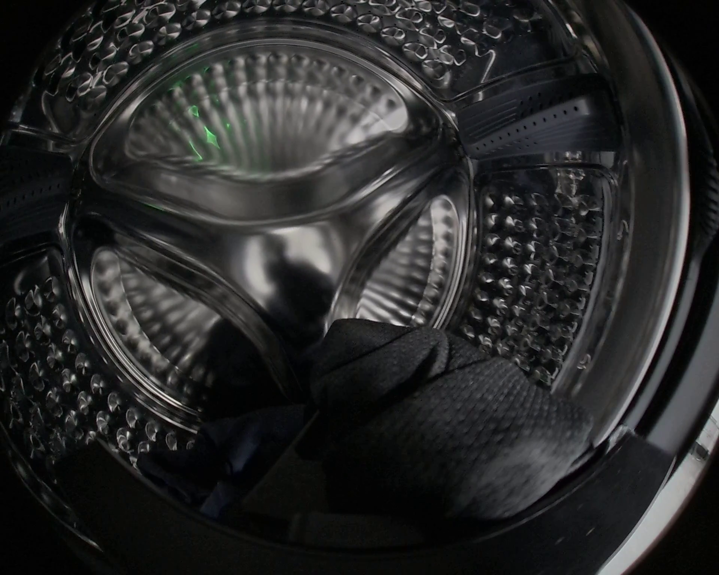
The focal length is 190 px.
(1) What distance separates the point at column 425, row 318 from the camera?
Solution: 30.0 centimeters.
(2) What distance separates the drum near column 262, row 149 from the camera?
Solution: 12.1 centimeters.
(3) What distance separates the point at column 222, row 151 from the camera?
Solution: 11.2 centimeters.
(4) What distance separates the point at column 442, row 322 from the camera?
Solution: 30.0 centimeters.
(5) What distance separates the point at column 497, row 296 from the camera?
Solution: 22.4 centimeters.
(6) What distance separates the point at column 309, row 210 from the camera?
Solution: 14.5 centimeters.
